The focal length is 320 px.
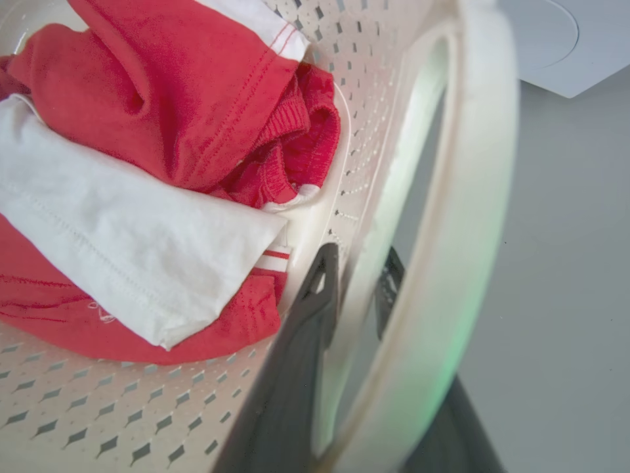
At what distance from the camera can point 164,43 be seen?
0.18 m

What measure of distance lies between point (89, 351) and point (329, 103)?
0.639ft

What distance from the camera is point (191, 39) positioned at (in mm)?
186

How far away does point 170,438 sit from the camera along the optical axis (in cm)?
15.8

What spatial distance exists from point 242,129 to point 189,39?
0.06m

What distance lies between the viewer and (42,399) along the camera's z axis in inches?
6.41

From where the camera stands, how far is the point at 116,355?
0.18 m

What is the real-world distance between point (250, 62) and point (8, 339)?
20.1cm

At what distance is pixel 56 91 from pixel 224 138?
86 mm

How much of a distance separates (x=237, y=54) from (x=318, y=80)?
0.163ft

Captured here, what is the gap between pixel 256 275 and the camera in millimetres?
200

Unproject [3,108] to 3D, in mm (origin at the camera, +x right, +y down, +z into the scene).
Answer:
(-154, -63, 168)

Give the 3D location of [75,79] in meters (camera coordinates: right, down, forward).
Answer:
(-0.124, -0.081, 0.175)

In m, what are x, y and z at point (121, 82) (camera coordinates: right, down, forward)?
(-0.104, -0.083, 0.181)

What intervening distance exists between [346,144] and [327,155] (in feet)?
0.05

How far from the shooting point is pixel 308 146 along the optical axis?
213 mm

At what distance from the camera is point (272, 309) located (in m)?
0.19

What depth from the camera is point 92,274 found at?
0.568ft
